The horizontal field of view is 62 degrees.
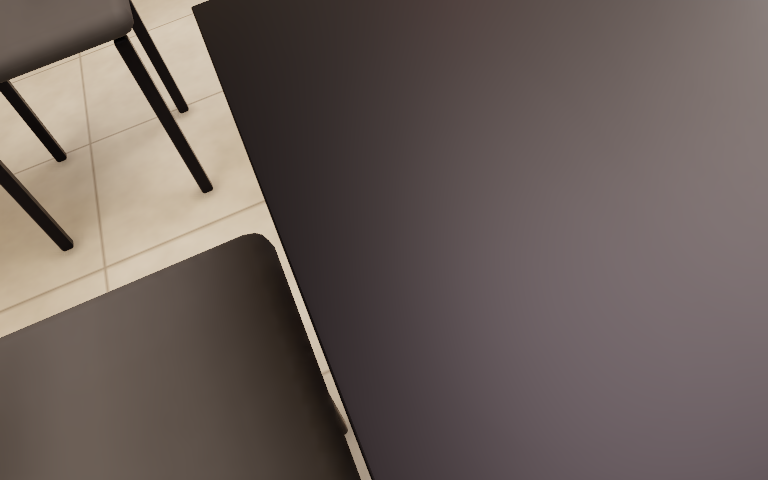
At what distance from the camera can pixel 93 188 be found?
1.684 m

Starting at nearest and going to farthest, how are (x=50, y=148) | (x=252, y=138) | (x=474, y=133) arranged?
1. (x=474, y=133)
2. (x=252, y=138)
3. (x=50, y=148)

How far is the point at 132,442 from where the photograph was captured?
61.6 centimetres

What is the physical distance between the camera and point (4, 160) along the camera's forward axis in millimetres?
1840

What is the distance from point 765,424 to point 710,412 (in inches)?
0.97

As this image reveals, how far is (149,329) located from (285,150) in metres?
0.304

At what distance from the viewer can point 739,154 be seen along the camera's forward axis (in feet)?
1.400

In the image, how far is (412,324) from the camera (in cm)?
39.2

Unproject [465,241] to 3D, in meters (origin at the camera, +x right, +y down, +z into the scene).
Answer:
(0.054, 0.001, 0.424)

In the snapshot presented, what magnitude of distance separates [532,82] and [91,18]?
38.90 inches

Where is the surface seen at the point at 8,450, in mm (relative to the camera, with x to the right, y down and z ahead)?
(-373, 209, 636)

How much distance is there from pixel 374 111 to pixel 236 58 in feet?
0.574

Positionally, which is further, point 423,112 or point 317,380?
point 317,380

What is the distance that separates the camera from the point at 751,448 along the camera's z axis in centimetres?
31.2

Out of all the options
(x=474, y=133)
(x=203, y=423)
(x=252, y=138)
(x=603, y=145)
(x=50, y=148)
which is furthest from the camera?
(x=50, y=148)

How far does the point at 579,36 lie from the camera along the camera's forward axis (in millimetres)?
537

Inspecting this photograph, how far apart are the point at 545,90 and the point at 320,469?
0.373m

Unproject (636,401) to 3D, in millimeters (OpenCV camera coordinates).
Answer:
(133, 85, 337)

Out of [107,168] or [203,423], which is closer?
[203,423]

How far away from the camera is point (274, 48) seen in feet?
2.015

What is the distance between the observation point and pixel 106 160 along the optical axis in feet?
5.738

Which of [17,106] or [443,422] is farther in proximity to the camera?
[17,106]

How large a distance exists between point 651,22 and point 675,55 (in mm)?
48
